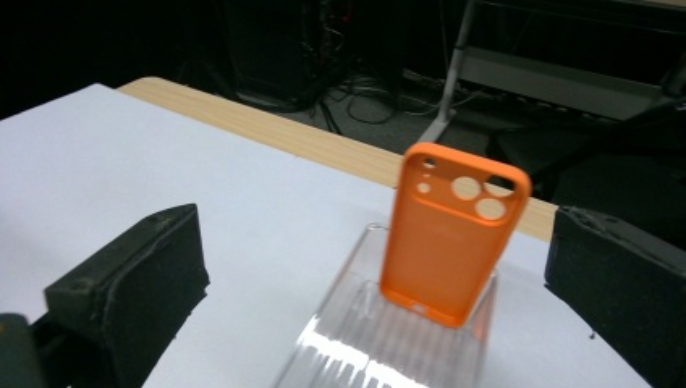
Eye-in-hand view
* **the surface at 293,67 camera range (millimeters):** 1623
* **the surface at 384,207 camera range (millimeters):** 393
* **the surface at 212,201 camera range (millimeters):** 391
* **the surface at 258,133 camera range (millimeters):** 527
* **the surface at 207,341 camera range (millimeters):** 276
